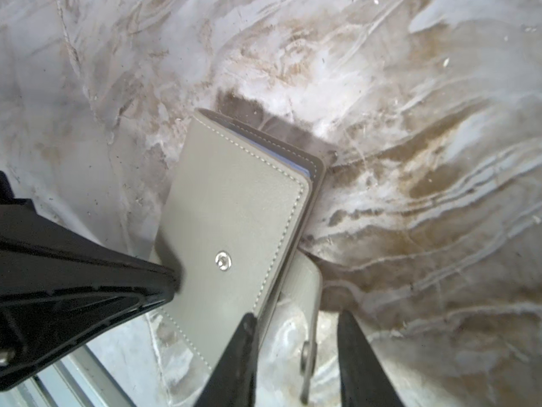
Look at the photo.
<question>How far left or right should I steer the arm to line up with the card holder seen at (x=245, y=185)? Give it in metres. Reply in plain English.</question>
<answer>Close to 0.021 metres to the left.</answer>
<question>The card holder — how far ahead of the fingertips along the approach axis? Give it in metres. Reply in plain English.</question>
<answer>Close to 0.046 metres.</answer>
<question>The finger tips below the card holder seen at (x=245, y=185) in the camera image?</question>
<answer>Yes.</answer>
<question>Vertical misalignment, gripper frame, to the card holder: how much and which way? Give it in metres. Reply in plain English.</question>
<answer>Just 0.024 metres up.</answer>
